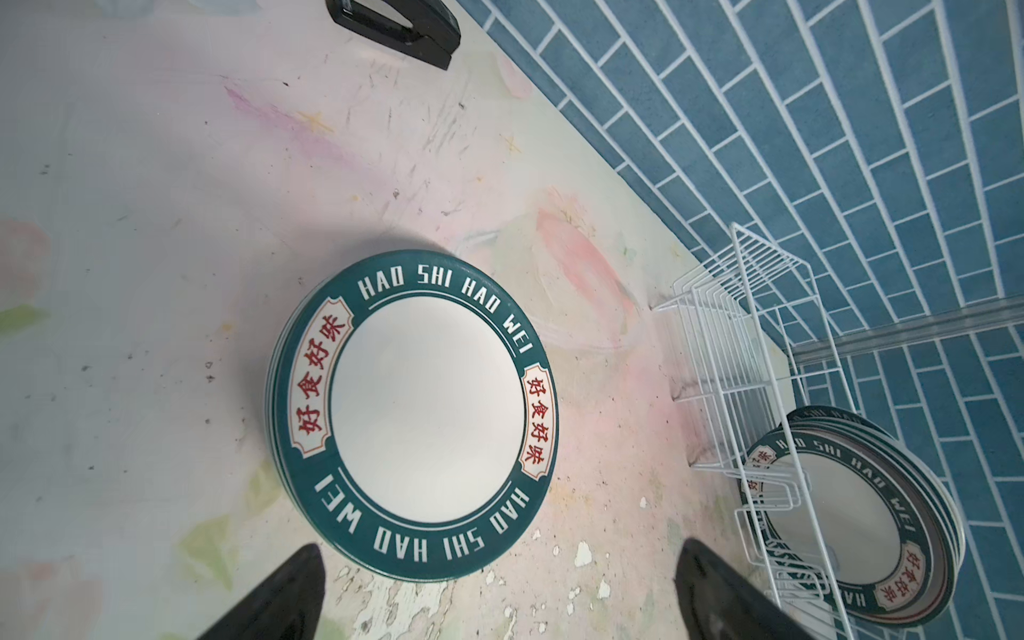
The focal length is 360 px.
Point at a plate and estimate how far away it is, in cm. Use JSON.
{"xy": [414, 401], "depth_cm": 22.5}
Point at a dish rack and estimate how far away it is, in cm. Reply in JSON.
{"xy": [730, 381], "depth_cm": 56.6}
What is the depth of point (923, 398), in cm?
65.0
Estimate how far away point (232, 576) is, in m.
0.166
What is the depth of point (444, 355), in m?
0.242
